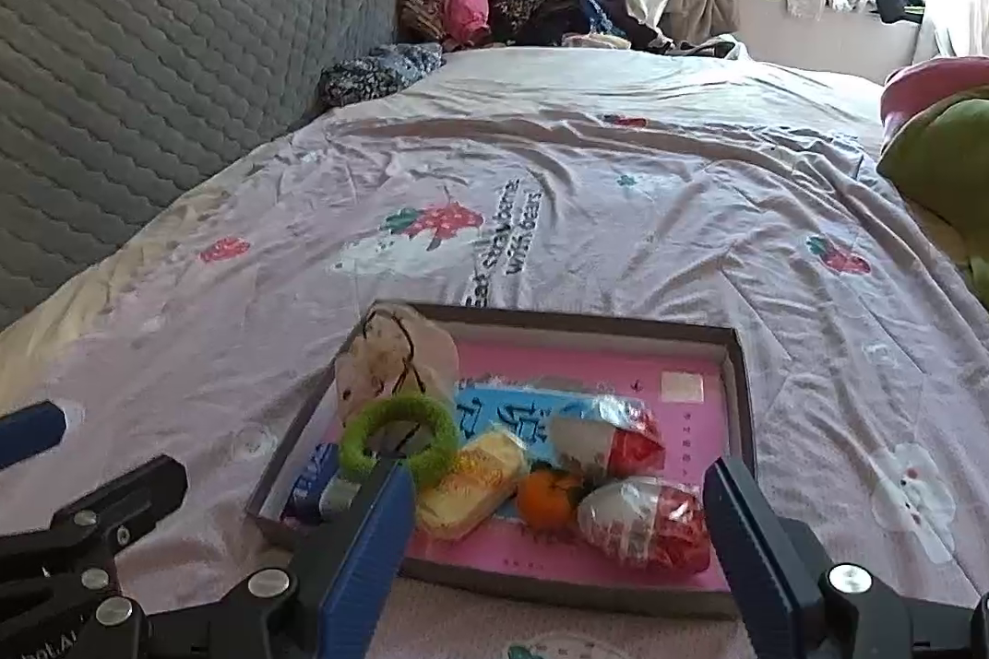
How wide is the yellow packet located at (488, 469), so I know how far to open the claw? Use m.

about 0.037 m

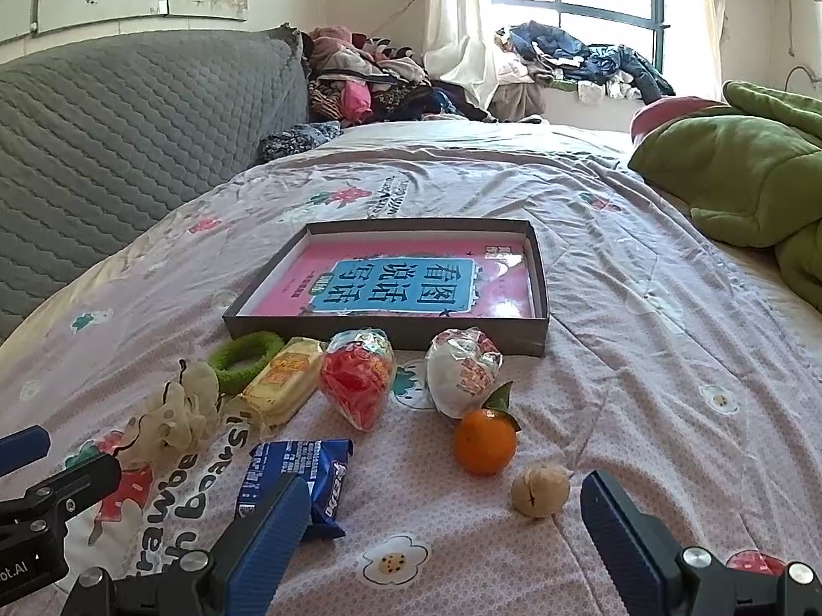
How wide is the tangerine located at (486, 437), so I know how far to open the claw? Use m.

about 0.036 m

